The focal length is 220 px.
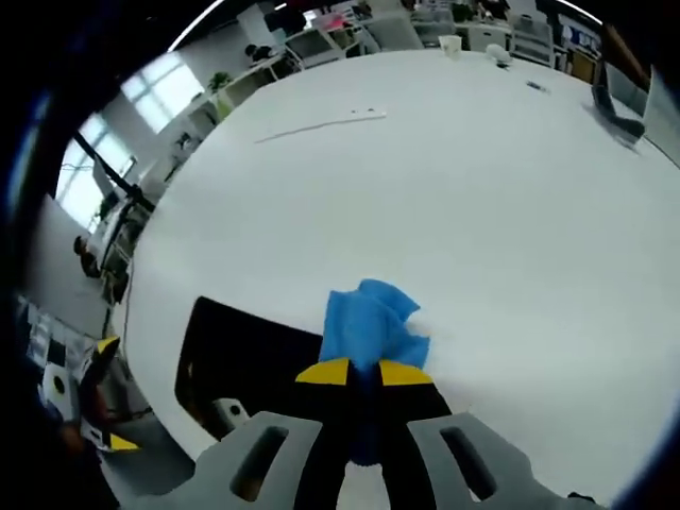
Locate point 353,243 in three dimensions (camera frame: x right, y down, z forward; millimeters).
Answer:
(-1, -15, 219)

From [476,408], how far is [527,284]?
0.11 m

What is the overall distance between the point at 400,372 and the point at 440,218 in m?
0.16

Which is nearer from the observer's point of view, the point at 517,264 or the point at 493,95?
the point at 517,264

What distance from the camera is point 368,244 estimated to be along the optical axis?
8.43 inches

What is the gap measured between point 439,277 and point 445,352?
62mm

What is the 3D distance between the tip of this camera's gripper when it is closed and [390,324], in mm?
24

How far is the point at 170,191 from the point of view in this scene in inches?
20.71

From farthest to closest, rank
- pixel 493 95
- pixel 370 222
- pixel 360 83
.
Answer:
1. pixel 360 83
2. pixel 493 95
3. pixel 370 222

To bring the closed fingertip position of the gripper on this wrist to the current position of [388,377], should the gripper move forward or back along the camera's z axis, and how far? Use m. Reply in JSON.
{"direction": "back", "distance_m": 0.040}

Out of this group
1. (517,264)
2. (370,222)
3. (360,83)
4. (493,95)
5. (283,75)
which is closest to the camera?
(517,264)

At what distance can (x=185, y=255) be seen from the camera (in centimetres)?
31.3

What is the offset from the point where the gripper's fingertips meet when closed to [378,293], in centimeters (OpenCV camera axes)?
(0.3, -3.6, -0.1)

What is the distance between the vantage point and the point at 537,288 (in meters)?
0.15

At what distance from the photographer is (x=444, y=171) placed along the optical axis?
230 millimetres

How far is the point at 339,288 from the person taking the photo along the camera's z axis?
0.20 metres

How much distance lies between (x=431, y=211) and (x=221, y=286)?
0.862 ft

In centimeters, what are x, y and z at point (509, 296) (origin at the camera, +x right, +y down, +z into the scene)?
(12.9, 3.1, 15.2)

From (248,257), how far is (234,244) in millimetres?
43

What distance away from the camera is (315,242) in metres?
0.23

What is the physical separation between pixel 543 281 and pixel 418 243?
127 millimetres

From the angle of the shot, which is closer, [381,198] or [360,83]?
[381,198]

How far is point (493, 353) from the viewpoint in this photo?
13.8cm

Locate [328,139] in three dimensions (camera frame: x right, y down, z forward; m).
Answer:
(-0.041, -0.195, 0.326)

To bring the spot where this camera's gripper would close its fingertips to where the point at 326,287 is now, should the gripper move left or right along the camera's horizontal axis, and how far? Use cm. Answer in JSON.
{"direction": "left", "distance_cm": 3.7}

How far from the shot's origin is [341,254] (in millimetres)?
218

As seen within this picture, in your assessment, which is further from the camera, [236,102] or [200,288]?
[236,102]
